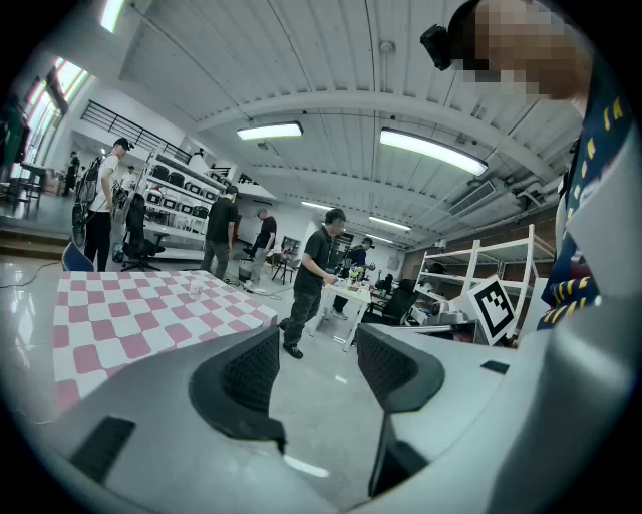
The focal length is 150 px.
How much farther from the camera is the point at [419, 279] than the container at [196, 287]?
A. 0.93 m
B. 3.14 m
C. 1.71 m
B

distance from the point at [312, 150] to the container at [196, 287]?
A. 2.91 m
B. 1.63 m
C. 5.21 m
A

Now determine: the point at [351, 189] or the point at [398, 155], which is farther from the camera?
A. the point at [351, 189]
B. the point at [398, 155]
A

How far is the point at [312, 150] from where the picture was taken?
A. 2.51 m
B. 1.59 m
A

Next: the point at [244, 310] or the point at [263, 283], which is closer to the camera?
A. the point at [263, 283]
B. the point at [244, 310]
B

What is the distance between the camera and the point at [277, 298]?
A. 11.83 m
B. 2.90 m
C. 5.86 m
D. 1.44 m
B

